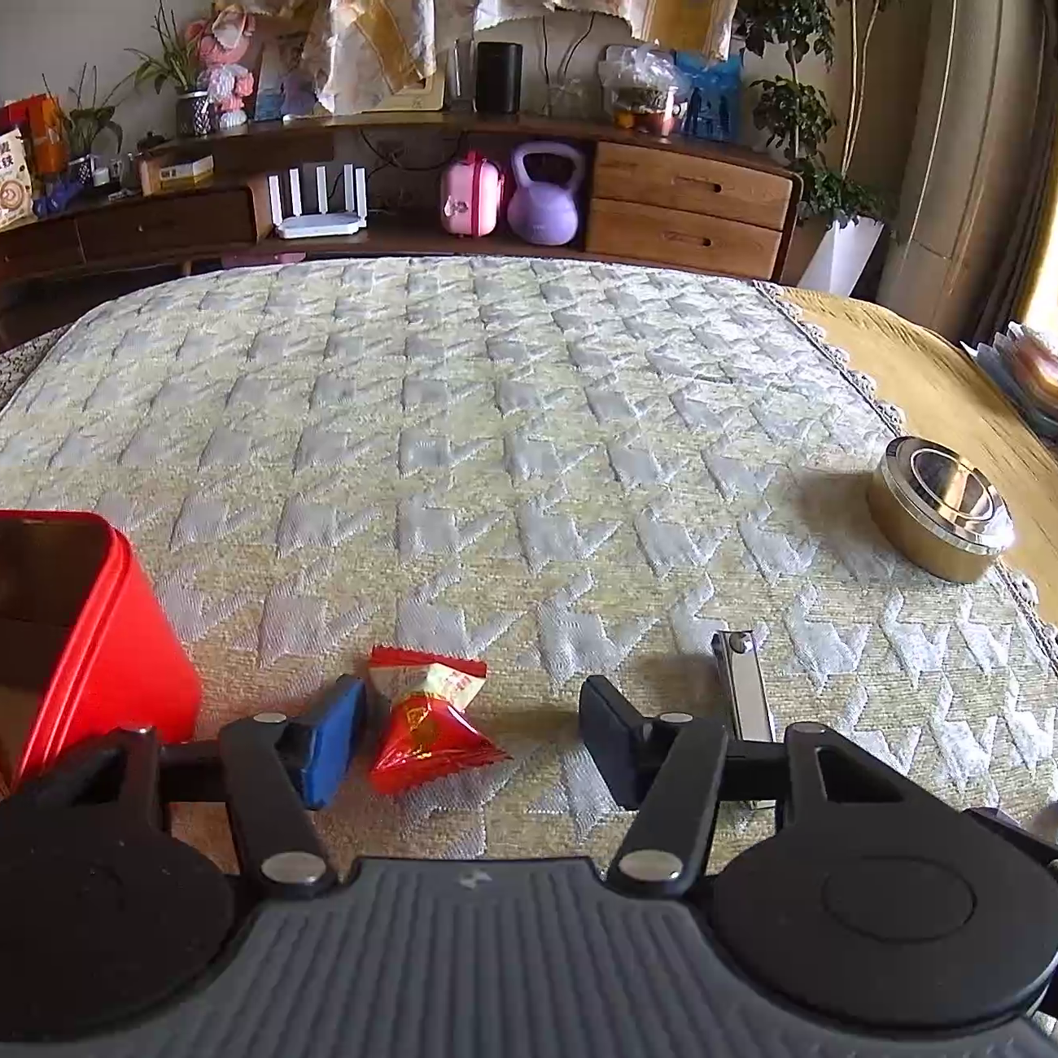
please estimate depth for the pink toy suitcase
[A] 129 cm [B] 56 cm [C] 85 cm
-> [A] 129 cm
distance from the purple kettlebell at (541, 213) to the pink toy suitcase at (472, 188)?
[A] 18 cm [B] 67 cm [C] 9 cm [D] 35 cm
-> [A] 18 cm
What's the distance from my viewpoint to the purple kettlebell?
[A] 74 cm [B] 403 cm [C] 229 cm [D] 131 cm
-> [D] 131 cm
